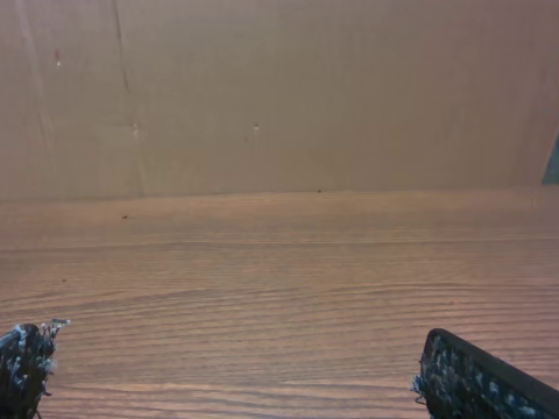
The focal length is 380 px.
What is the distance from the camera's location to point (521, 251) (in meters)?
0.480

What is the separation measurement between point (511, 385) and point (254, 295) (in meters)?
0.340

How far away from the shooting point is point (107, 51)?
0.529m

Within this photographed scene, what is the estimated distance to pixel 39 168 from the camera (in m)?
0.592

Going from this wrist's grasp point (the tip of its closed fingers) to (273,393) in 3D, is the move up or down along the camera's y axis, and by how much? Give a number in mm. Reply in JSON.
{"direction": "down", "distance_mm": 108}

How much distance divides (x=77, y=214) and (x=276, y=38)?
403 mm

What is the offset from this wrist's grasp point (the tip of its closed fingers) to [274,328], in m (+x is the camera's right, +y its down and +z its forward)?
(0.005, 0.077, 0.261)

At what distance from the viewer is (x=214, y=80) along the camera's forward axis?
0.560 meters

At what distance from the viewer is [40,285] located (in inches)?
15.85

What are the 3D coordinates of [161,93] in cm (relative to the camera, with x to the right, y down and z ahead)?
(-18.1, -17.7, 56.0)

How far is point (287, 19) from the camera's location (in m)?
0.533

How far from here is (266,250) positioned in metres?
0.477

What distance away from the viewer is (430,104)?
59.9 centimetres

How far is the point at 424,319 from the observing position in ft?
1.217

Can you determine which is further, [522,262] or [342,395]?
[522,262]

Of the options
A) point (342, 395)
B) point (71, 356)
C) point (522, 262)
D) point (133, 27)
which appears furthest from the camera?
point (133, 27)

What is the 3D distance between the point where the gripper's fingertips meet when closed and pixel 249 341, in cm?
26.0

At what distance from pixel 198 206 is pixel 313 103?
24.0 cm

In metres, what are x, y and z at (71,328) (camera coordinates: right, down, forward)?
(-0.201, 0.116, 0.345)

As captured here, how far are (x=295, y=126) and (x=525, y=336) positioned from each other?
1.290ft

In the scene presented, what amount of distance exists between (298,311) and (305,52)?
373 mm

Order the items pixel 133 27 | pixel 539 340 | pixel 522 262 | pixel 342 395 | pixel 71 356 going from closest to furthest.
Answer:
pixel 342 395
pixel 71 356
pixel 539 340
pixel 522 262
pixel 133 27

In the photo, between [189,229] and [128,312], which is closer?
[128,312]

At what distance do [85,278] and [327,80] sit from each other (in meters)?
0.431

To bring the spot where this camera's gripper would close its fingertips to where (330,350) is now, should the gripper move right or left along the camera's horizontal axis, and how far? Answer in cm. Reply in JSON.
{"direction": "right", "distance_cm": 5.3}

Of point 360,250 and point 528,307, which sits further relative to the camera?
point 360,250

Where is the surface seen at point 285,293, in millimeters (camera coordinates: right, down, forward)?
(6, 89, 402)
